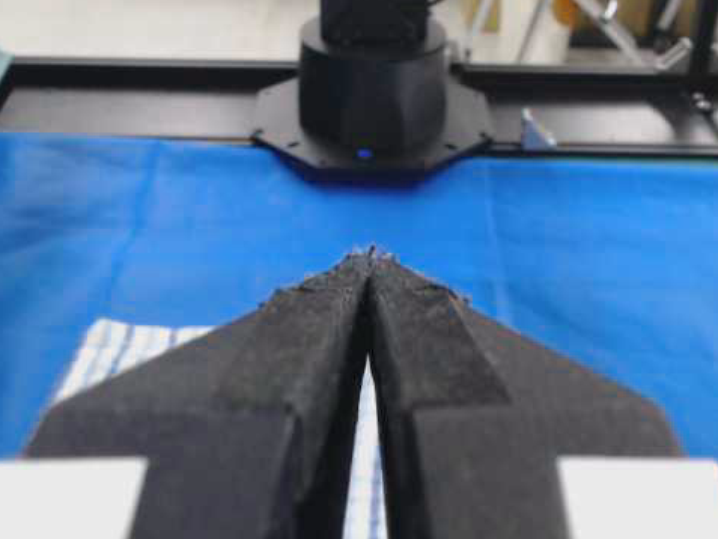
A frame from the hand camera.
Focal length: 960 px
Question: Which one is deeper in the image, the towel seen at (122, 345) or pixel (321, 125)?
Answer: pixel (321, 125)

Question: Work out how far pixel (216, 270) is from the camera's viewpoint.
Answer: 0.659 metres

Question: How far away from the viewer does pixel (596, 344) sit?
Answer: 0.145 metres

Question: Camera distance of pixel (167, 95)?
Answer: 0.901 metres

